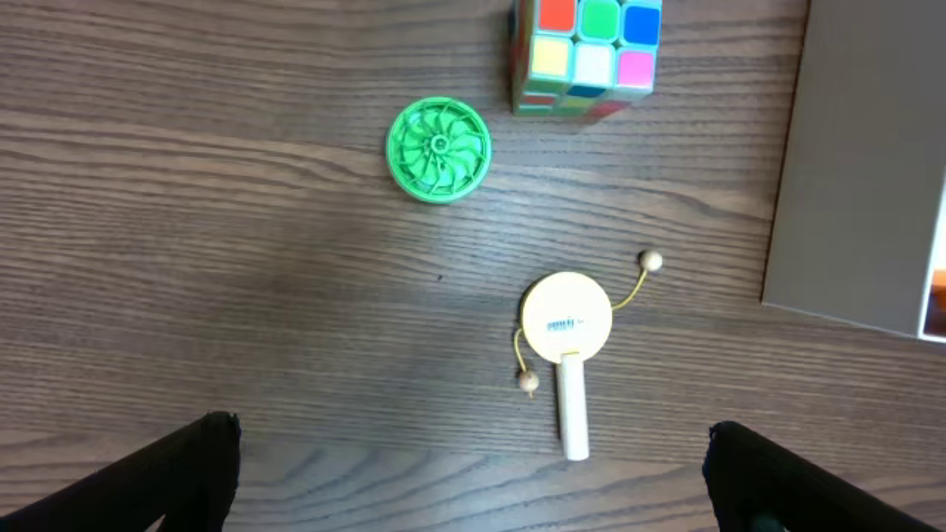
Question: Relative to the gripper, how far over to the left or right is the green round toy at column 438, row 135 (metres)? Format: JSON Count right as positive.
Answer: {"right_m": -0.017}

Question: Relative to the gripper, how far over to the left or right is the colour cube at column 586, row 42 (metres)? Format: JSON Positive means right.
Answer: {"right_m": 0.047}

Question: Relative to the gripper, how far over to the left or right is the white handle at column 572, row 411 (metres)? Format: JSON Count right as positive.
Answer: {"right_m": 0.054}

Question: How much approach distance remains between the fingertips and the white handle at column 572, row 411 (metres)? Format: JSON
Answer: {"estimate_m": 0.130}

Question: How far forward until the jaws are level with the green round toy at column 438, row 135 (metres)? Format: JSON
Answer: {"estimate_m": 0.166}

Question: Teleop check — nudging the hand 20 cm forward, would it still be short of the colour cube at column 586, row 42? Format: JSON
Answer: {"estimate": false}

